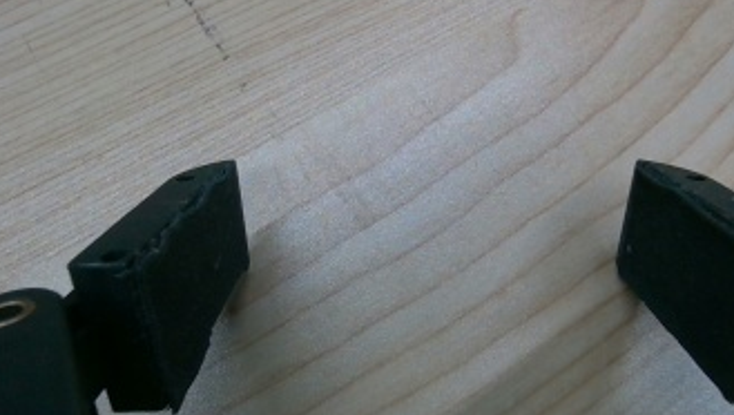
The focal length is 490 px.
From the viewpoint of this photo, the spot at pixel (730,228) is 6.6 centimeters away.
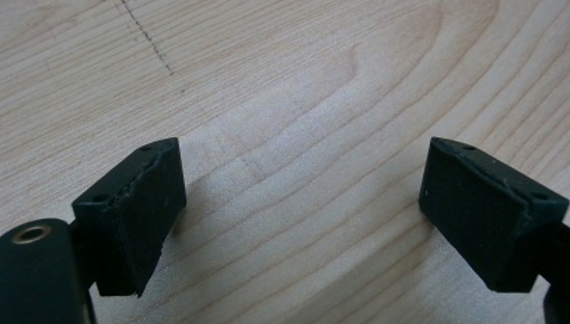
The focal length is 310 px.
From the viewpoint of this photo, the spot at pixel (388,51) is 13.2 centimeters away.
